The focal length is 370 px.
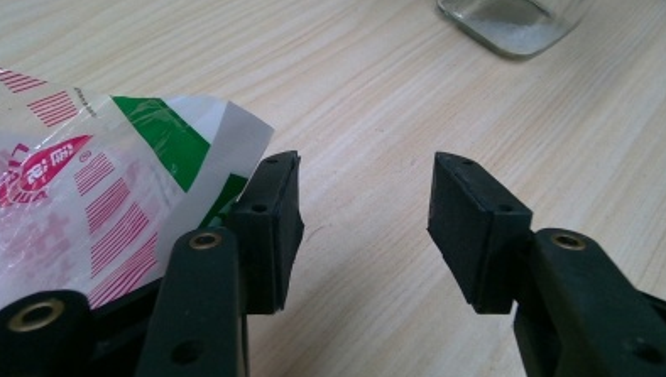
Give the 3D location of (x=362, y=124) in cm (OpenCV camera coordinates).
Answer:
(1.4, -3.0, 17.3)

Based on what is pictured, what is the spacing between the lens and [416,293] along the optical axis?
132 millimetres

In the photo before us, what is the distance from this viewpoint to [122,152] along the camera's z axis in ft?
0.334

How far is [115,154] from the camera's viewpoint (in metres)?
0.102

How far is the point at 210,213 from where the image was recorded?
80 mm

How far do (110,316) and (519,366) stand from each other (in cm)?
12.2

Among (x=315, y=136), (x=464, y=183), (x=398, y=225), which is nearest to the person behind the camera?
(x=464, y=183)

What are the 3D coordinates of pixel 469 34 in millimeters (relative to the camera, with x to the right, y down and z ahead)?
(81, -92, 214)

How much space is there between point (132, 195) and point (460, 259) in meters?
0.083

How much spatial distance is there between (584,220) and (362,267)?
0.097m

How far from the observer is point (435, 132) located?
172 millimetres

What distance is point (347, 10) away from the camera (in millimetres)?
220

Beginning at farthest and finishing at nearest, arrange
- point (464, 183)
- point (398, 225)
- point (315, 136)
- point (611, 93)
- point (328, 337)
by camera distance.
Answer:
point (611, 93) → point (315, 136) → point (398, 225) → point (328, 337) → point (464, 183)

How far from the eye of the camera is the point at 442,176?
0.098 meters

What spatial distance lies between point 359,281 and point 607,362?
91 millimetres

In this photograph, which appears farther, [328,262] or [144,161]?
[328,262]

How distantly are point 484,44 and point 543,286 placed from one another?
184 millimetres

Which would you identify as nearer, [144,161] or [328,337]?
[144,161]

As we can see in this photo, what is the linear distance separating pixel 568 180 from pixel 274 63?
153 mm

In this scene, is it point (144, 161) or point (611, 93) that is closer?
point (144, 161)

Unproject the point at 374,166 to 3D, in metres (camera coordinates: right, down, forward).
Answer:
(0.018, -0.010, 0.160)

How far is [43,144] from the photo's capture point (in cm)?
11.4

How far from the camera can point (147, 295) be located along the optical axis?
68 millimetres
